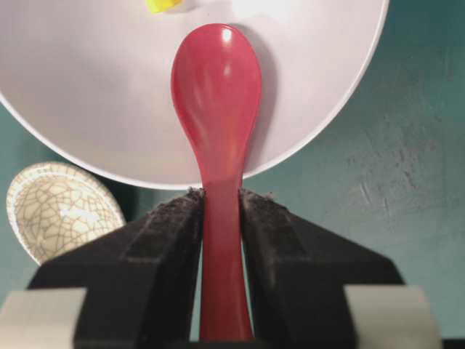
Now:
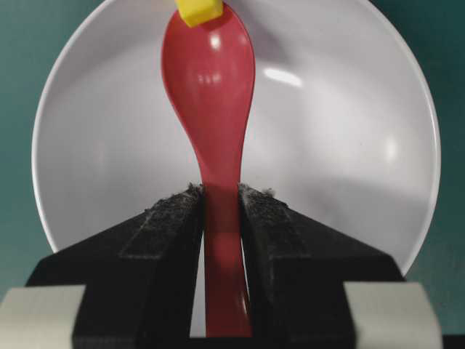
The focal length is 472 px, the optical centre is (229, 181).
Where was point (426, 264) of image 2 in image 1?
[421, 50]
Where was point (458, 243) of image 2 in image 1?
[458, 19]
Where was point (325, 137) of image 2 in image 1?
out of view
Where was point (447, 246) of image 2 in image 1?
[445, 24]
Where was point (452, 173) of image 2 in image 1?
out of view
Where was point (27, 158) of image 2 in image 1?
out of view
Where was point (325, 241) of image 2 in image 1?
on the gripper
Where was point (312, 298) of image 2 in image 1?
on the gripper
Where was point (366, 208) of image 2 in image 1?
out of view
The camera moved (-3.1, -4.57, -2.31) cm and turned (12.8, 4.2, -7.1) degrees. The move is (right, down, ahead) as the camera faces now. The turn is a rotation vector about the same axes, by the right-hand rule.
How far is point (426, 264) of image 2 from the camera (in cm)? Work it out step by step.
Match in image 1: (421, 50)
Lens distortion: small
Without the rotation = (421, 50) rotated by (-12.8, -4.2, 7.1) degrees = (384, 181)
Shift in y = 181 - 264 = -83 px
Pixels from centre = 181 - 181 = 0 px
Depth = (focal length × move down - pixels from centre × move ahead) / shift = (472 × (-4.57) - 0 × (-2.31)) / (-83) = (-2157.04 - 0) / (-83) = -2157.04 / (-83) = 26.0 cm
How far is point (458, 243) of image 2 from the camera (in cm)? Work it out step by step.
Match in image 1: (458, 19)
Lens distortion: small
Without the rotation = (458, 19) rotated by (-12.8, -4.2, 7.1) degrees = (419, 158)
Shift in y = 158 - 243 = -85 px
Pixels from centre = 158 - 181 = -23 px
Depth = (focal length × move down - pixels from centre × move ahead) / shift = (472 × (-4.57) - (-23) × (-2.31)) / (-85) = (-2157.04 - 53.13) / (-85) = -2210.17 / (-85) = 26.0 cm
